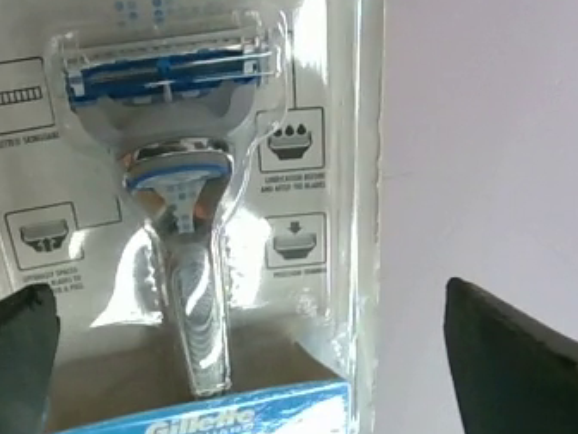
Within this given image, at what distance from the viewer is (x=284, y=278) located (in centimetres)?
17.3

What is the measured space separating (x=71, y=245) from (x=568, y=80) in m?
0.724

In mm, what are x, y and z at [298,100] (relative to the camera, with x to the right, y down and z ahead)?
(2, -26, 151)

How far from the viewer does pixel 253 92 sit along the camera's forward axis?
5.66 inches

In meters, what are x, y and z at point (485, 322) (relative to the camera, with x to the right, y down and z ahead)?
(0.035, 0.019, 0.123)

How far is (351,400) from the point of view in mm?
192

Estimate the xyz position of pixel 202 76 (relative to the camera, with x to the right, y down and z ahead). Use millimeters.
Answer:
(-18, -29, 137)

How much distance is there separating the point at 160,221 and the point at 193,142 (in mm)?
20

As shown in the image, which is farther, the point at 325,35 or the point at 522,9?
the point at 522,9

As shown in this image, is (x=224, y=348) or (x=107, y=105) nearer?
(x=107, y=105)

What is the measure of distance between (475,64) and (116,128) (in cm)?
70.4

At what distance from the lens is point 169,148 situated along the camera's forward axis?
5.45 inches

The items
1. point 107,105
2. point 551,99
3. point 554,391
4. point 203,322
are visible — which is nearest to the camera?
point 554,391

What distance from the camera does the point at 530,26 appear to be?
769 mm

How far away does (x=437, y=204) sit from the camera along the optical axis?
30.77 inches

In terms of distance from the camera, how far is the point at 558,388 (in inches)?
3.72

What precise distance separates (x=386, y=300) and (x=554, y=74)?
1.034 feet

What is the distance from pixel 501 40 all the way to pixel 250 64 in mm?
700

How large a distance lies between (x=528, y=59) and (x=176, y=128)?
0.713 m

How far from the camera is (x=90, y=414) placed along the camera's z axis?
16.6 centimetres

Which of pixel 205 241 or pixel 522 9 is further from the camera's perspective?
pixel 522 9

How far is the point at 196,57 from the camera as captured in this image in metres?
0.136

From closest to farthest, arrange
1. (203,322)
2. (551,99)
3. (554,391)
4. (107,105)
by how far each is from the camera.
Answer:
(554,391) → (107,105) → (203,322) → (551,99)
